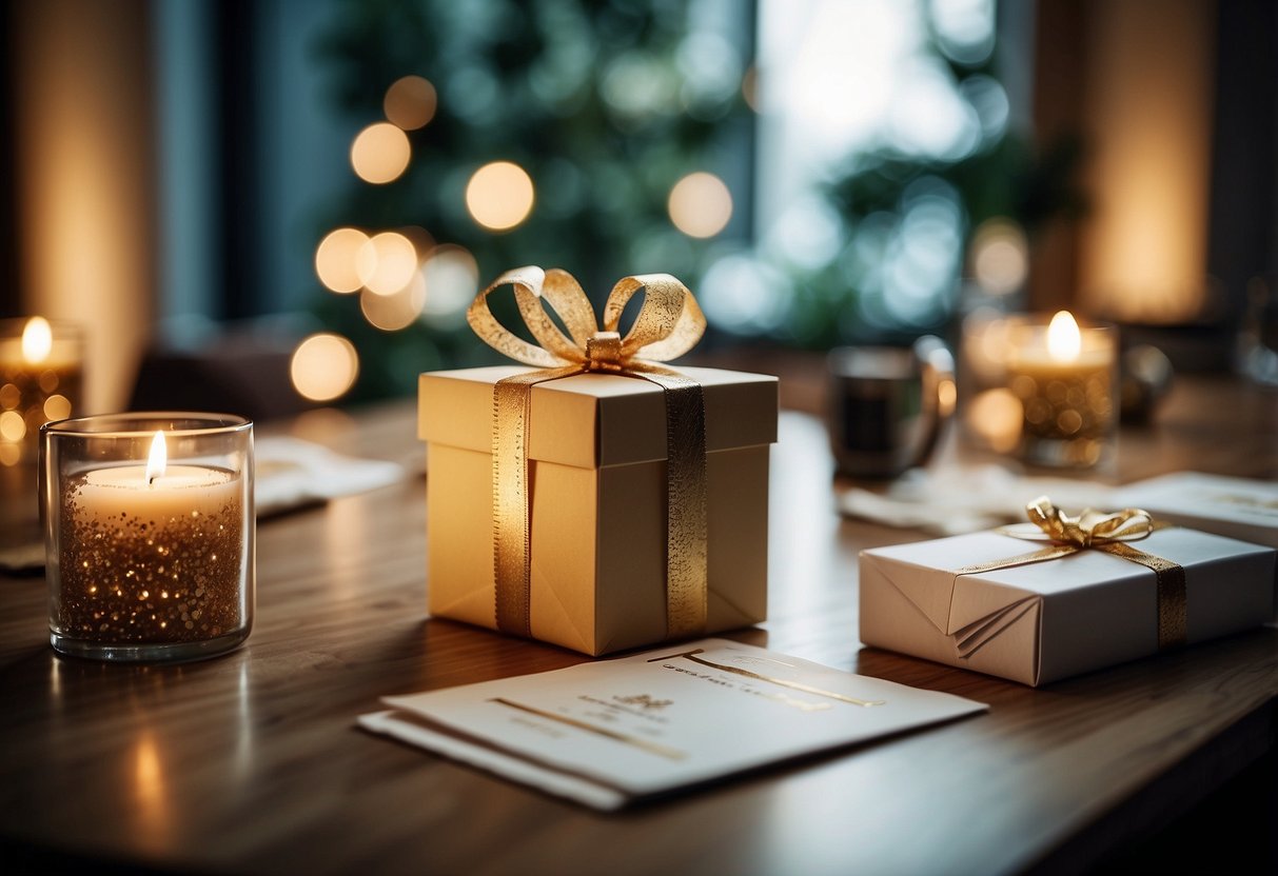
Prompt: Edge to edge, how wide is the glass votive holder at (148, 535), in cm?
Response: 6.5 centimetres.

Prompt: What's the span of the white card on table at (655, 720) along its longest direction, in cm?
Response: 17.7 centimetres.

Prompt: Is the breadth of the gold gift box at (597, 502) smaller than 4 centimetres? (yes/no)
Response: No.

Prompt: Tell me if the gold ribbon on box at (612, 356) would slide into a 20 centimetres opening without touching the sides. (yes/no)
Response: Yes.

